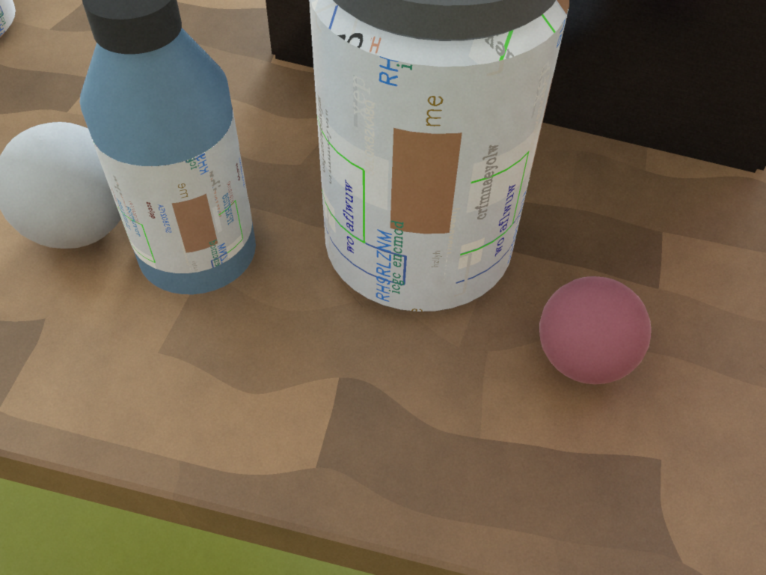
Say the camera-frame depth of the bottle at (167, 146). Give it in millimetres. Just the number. 269
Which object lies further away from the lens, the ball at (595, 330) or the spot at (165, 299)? spot at (165, 299)
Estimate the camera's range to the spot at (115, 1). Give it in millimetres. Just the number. 248
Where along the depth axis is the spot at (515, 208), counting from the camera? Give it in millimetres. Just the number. 301
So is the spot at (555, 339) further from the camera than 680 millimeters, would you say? no
